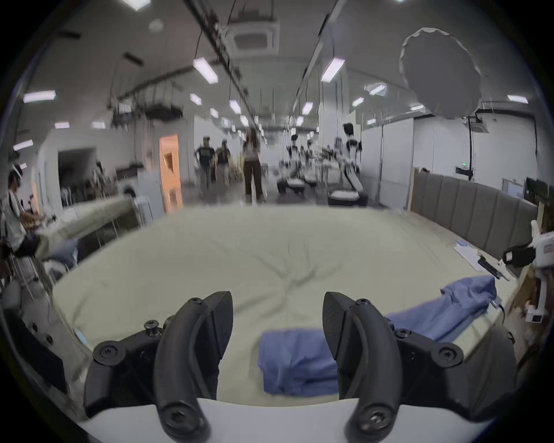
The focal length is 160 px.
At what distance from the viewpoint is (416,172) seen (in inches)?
39.86

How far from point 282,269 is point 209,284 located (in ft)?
0.688

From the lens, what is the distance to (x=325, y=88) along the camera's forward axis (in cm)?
477.3

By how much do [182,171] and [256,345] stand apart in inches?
314.31

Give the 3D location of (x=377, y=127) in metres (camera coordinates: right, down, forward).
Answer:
(2.291, -2.153, 2.874)

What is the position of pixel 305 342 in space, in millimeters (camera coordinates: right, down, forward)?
(51, 217, 242)

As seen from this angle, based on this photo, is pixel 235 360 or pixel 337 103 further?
pixel 337 103

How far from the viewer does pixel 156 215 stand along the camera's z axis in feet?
7.580

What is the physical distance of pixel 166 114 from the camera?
4.679 meters

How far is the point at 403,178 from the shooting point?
233.1cm

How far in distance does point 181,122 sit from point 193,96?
1.840 meters

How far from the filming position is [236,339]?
24.9 cm

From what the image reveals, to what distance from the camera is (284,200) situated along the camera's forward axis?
3610mm

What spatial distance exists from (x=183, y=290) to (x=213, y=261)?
152 millimetres

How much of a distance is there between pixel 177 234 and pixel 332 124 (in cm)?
651.7

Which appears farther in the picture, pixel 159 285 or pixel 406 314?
pixel 159 285

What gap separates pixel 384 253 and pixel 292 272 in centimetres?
36.5

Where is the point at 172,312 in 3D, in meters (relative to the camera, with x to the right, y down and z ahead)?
(-0.235, 0.204, 0.285)

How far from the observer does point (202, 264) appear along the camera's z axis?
1.565 ft

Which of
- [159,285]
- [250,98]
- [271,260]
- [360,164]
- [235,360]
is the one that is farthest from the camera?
[250,98]

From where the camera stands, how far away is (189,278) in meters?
0.406

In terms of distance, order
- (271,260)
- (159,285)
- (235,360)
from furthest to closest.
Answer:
(271,260) → (159,285) → (235,360)

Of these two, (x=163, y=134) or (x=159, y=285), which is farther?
(x=163, y=134)
